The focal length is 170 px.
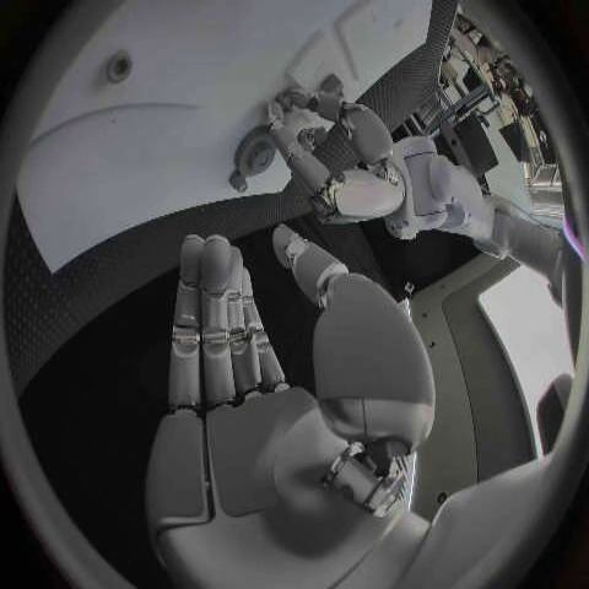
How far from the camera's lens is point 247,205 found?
11.60 inches

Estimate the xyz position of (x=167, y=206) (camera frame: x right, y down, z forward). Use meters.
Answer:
(-0.133, -0.075, 0.140)

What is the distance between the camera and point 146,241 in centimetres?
15.9

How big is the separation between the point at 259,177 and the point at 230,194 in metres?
0.053

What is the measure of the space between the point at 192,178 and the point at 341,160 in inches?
16.70

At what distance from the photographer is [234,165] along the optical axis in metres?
0.175

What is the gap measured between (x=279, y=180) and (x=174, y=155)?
0.222m

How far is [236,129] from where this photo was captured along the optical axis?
13.0 cm

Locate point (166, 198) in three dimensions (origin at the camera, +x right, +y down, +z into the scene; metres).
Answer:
(-0.128, -0.079, 0.130)

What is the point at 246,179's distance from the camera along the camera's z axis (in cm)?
21.3

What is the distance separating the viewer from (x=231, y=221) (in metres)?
0.299

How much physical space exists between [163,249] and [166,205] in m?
0.086

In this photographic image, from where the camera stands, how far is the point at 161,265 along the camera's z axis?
0.709 ft

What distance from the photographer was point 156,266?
0.208m
